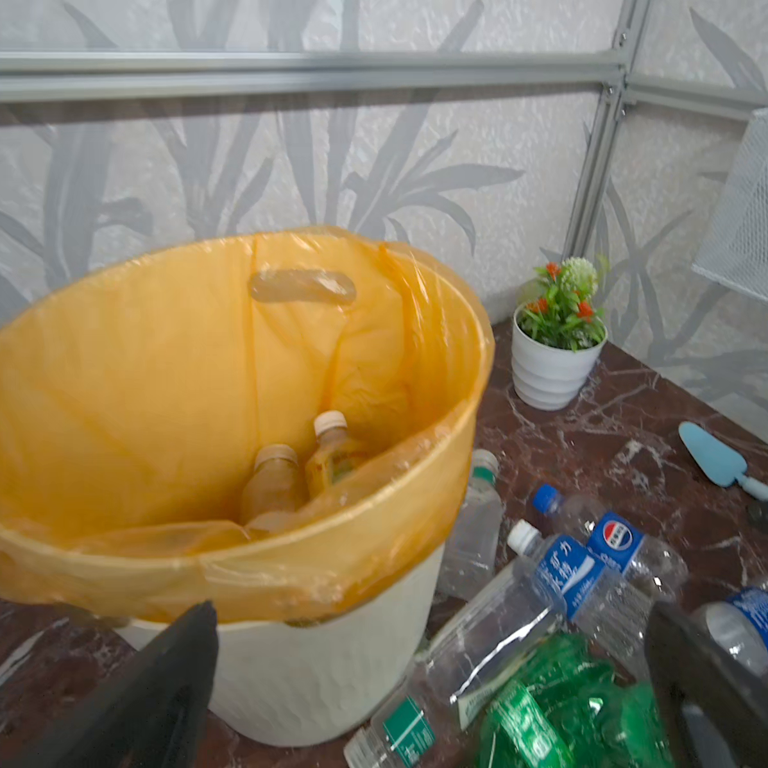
[request] Tap the gold-labelled bottle located at <341, 455> on its left side, camera view. Does the gold-labelled bottle located at <341, 455> end up closer or farther, relative to the plastic bottle located at <580, 517>?
[reply] closer
[request] To tow the plastic bottle located at <580, 517> toward the nearer side edge of the picture, do you pull it right?
[reply] yes
[request] From the wrist camera's view, which side of the gold-labelled bottle located at <341, 455> faces toward the gripper: left or right?
[reply] right
